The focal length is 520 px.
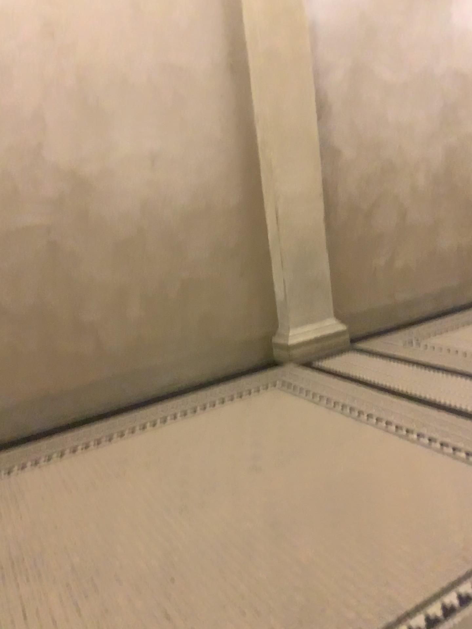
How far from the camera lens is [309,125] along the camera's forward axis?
4.65 meters

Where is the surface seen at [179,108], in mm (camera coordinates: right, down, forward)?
(-451, -1624, 4242)

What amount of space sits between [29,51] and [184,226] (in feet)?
5.48

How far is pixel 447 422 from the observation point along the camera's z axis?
303 centimetres

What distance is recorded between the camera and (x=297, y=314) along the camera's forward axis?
4.91 metres

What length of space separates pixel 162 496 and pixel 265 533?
2.09 ft

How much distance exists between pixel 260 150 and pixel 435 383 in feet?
7.93

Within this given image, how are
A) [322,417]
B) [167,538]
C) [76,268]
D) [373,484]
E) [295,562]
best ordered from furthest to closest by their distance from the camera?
[76,268]
[322,417]
[373,484]
[167,538]
[295,562]

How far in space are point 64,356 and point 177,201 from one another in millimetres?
1543

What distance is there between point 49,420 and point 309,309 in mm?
2477

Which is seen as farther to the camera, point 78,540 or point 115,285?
point 115,285

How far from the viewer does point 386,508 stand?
2271 millimetres

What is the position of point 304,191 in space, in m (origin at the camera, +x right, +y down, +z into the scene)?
(0.63, -1.05, 4.71)

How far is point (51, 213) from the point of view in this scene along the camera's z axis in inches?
151

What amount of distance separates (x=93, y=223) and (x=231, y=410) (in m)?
1.77

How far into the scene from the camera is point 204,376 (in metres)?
4.62

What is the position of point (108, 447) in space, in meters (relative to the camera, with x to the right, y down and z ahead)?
(-0.80, 0.88, 3.29)

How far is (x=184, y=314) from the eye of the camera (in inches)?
176

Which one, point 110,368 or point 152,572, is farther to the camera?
point 110,368

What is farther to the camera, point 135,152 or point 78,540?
point 135,152

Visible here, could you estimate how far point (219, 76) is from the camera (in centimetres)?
439

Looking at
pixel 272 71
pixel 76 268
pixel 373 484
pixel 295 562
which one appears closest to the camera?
pixel 295 562

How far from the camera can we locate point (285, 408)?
3.57 m
